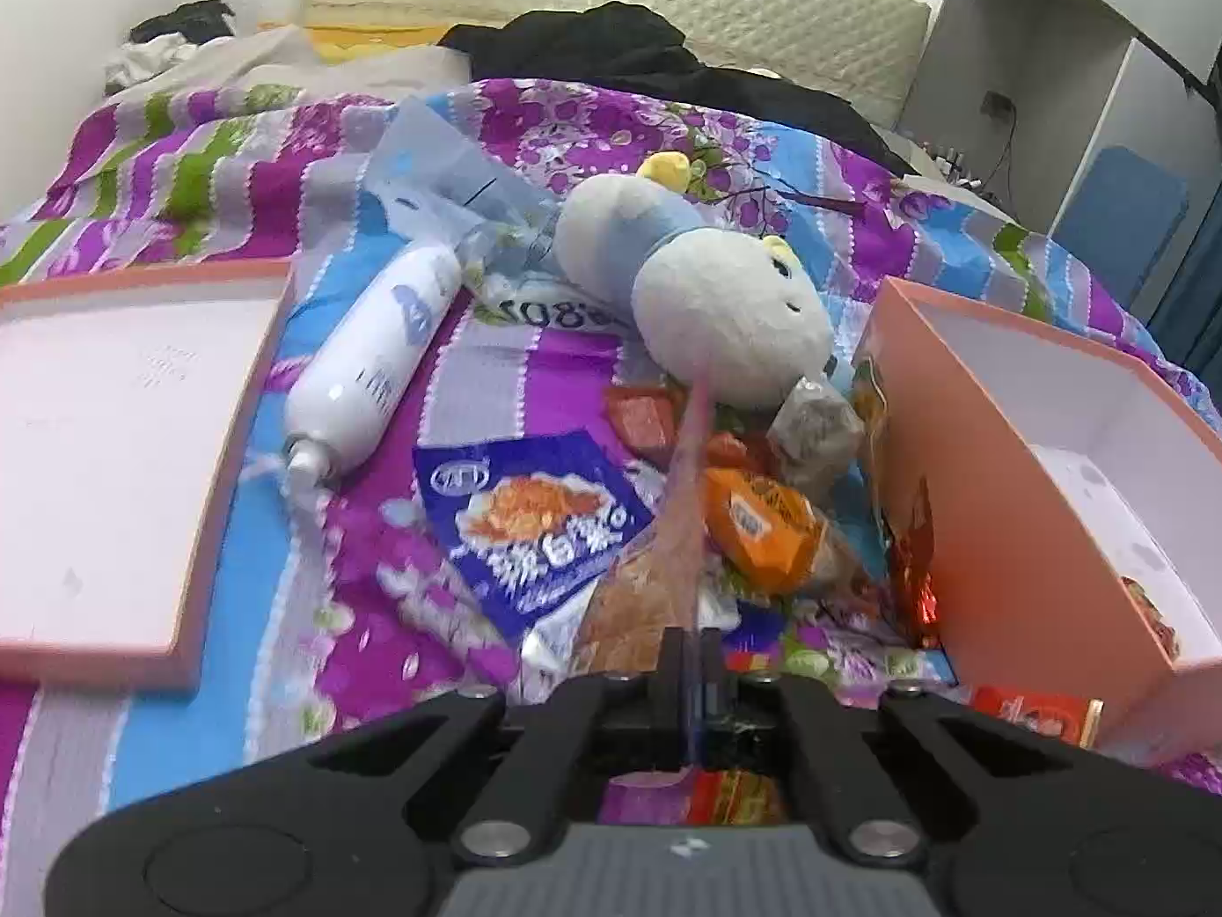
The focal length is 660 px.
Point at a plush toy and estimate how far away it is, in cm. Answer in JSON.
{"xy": [720, 304], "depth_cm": 37.7}
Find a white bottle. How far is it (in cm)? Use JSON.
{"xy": [343, 399], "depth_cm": 30.3}
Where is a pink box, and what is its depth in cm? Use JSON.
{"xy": [1067, 467], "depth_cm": 55.7}
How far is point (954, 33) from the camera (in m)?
1.63
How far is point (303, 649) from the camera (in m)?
0.24
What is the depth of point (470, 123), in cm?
54.7
